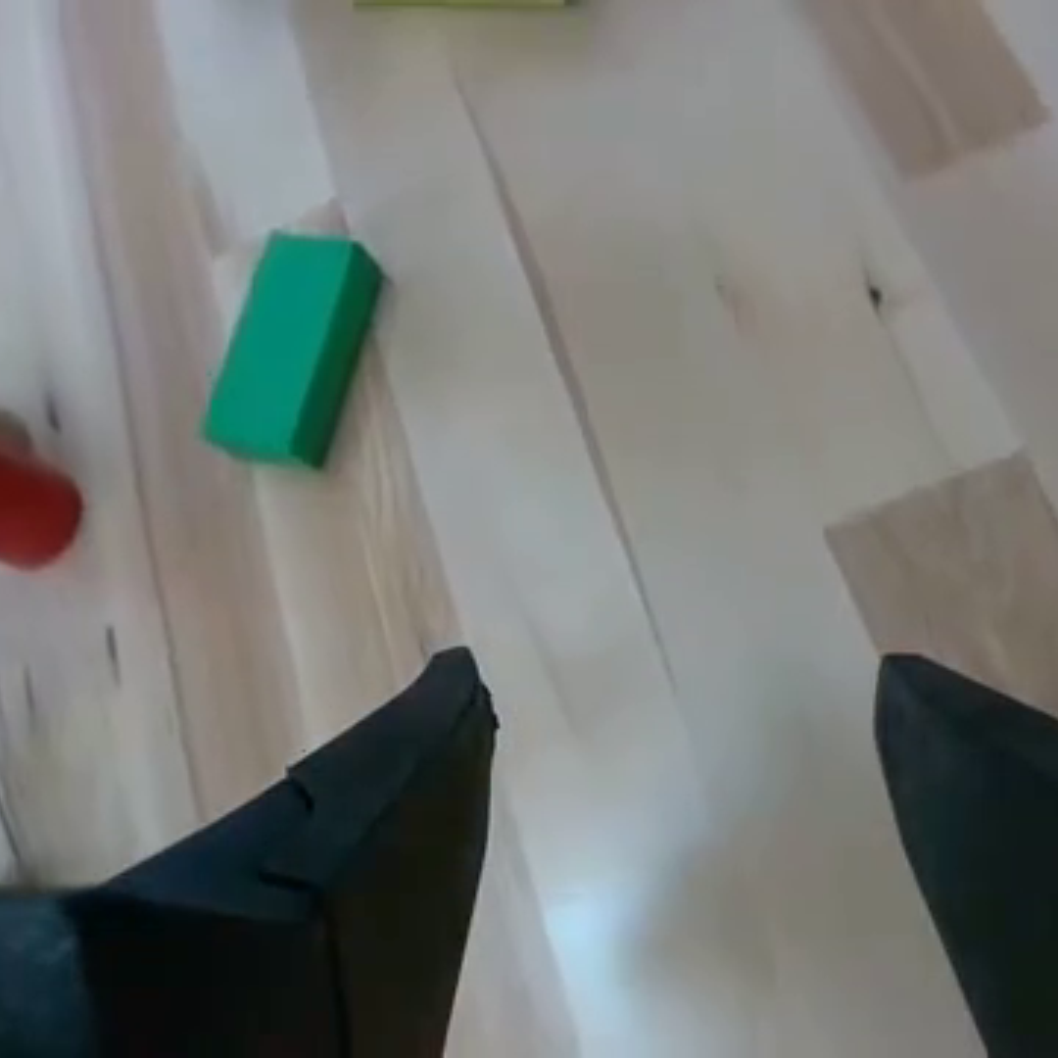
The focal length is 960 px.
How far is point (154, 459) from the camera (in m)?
0.266
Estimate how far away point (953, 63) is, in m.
0.238
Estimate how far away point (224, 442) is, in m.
0.244
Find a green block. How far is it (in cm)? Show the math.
Location: (283, 380)
Edge pixels: (258, 459), (329, 238)
Size in pixels = sqrt((329 - 258)**2 + (459 - 238)**2) = 232 px
True size ~ 6.2 cm
Depth = focal length * true size / size in pixels = 960 * 6.2 / 232 = 25.7 cm
